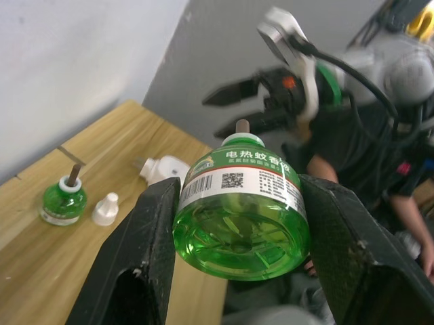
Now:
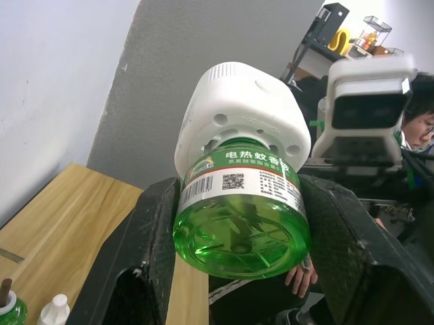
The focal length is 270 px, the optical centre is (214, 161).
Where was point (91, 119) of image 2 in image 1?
[150, 63]
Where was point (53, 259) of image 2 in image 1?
[107, 171]
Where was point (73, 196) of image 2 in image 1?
[128, 126]
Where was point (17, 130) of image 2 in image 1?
[93, 52]
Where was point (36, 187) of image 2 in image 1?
[98, 114]
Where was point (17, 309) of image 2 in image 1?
[80, 196]
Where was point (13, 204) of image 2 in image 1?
[80, 121]
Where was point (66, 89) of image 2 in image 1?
[136, 25]
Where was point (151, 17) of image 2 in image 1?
out of view
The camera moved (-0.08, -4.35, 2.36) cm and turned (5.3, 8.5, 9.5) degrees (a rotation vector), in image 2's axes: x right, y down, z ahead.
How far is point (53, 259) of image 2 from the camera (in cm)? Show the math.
Match in image 1: (107, 171)
Lens distortion: small
Corrected for the turn = (107, 171) rotated by (-5.3, -8.5, -9.5) degrees = (62, 220)
Disparity in y = 220 - 259 = -39 px
Pixels from centre = 220 - 161 = 59 px
Depth = (focal length * move down - pixels from centre * move ahead) / disparity = (270 * (-4.35) - 59 * 2.36) / (-39) = (-1174.5 - 139.24) / (-39) = -1313.74 / (-39) = 33.7 cm
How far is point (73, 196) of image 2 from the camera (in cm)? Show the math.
Match in image 1: (128, 126)
Lens distortion: small
Corrected for the turn = (128, 126) rotated by (-5.3, -8.5, -9.5) degrees = (79, 169)
Disparity in y = 169 - 196 = -27 px
Pixels from centre = 169 - 161 = 8 px
Depth = (focal length * move down - pixels from centre * move ahead) / disparity = (270 * (-4.35) - 8 * 2.36) / (-27) = (-1174.5 - 18.88) / (-27) = -1193.38 / (-27) = 44.2 cm
